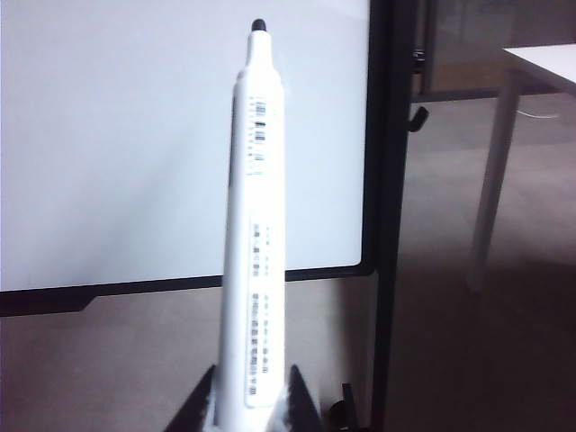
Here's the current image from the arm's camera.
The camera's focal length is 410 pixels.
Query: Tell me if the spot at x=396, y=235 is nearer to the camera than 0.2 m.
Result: no
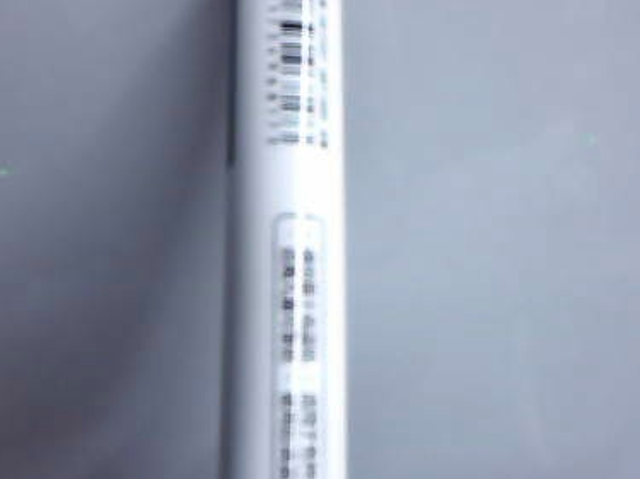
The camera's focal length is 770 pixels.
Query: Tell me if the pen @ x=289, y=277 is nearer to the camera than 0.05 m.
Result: no
